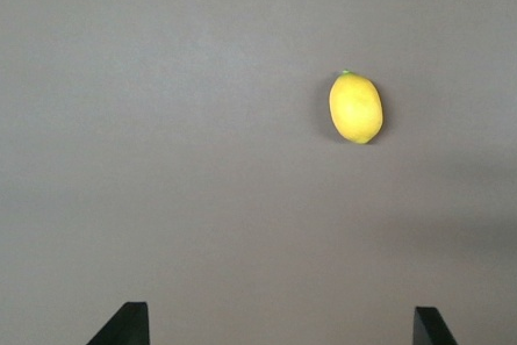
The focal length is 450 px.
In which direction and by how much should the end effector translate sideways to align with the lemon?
65mm right, approximately.
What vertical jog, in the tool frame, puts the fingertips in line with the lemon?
Jog 80mm up.
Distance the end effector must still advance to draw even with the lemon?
Estimated 380mm.
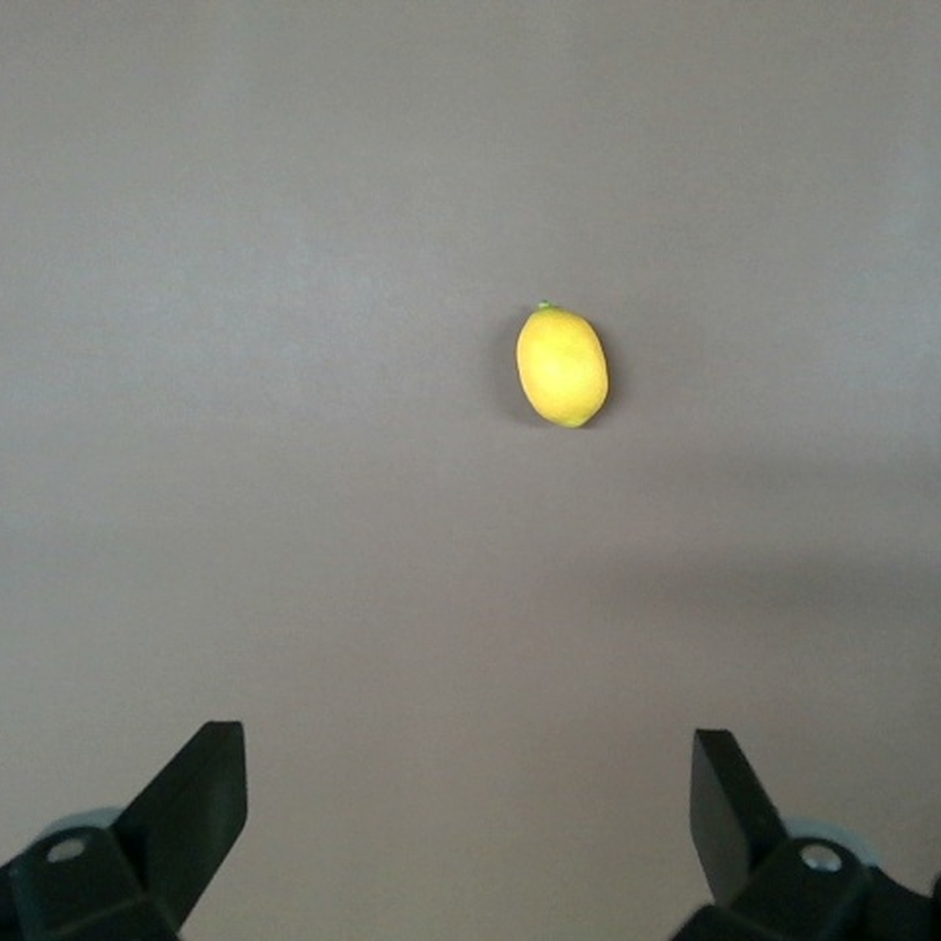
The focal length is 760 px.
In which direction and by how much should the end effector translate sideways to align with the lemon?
40mm right, approximately.
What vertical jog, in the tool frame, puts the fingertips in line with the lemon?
Jog 110mm up.
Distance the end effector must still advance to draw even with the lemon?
Estimated 377mm.
